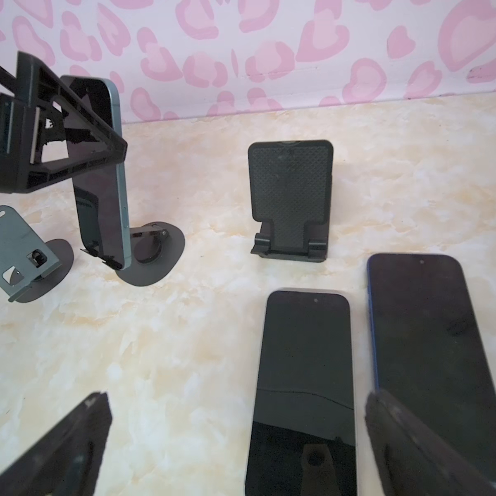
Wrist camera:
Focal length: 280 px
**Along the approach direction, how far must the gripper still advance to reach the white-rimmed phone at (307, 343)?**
10.4 centimetres

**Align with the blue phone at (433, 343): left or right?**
right

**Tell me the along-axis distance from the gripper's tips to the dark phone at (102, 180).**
17.0 centimetres

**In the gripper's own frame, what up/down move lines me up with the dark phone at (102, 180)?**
3.1 centimetres up

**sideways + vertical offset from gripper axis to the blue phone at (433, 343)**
14.6 centimetres to the right / 6.1 centimetres down

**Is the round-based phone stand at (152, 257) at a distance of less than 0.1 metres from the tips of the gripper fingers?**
no

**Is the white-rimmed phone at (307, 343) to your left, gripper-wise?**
no

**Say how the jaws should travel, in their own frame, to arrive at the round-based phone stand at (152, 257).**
9.1 centimetres to the left / 6.3 centimetres down / 21.6 centimetres forward

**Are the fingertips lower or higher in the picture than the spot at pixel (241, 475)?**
higher

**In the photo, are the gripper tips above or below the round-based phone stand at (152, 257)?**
below

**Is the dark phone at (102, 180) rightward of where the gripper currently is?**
no

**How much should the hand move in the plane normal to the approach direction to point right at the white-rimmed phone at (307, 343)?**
5.9 centimetres to the right / 7.5 centimetres down

